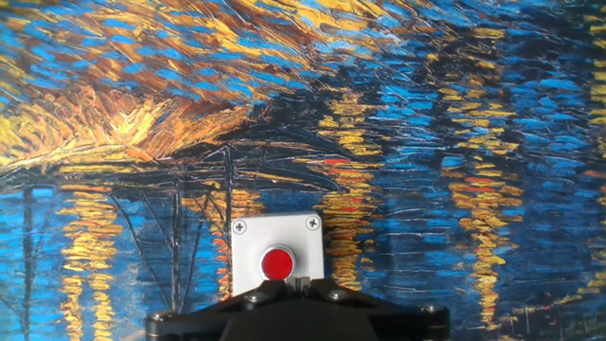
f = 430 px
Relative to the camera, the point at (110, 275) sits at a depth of 393 millimetres.
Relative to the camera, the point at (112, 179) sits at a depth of 397 millimetres.
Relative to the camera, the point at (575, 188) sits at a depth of 406 millimetres.
